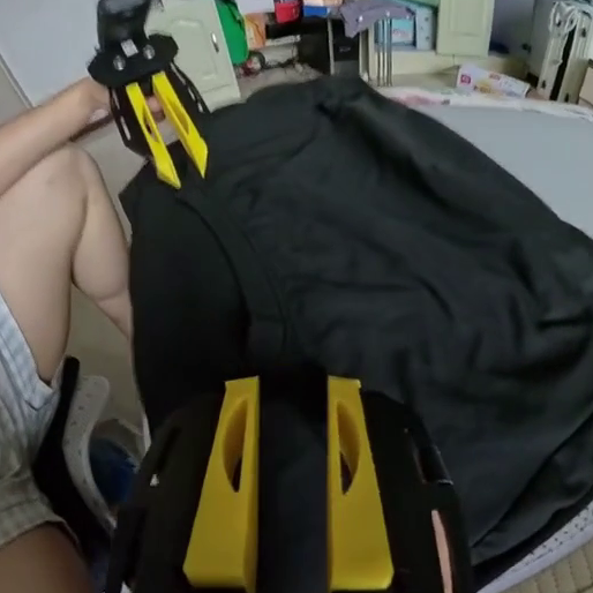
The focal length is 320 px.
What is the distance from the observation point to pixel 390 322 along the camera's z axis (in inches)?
11.56

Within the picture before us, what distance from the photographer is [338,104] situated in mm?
531

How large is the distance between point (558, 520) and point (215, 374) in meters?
0.332

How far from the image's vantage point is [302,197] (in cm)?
41.8

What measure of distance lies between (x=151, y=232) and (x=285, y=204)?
186 mm

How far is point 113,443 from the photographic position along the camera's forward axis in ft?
2.959

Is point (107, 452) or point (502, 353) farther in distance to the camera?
point (107, 452)

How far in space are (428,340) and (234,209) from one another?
0.287 metres

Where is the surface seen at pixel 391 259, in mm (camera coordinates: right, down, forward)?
(99, -42, 339)

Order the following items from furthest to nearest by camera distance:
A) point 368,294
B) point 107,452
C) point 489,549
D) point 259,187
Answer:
point 107,452 → point 259,187 → point 368,294 → point 489,549

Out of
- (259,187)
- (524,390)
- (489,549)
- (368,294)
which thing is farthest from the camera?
(259,187)

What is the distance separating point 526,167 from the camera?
17.35 inches

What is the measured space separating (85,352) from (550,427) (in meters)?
1.466

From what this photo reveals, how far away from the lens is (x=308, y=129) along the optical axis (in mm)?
530

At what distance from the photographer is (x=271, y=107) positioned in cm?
56.2

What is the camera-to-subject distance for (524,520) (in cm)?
17.0

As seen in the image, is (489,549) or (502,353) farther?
(502,353)

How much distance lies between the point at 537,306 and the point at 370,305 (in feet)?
0.552

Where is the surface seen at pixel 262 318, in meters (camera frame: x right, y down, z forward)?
(-0.033, 0.021, 0.314)

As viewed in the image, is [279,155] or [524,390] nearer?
[524,390]

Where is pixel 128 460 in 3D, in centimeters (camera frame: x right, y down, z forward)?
(-56.3, 50.7, 88.6)

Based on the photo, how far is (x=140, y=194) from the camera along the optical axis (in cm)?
49.8

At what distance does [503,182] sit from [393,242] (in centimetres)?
18.7
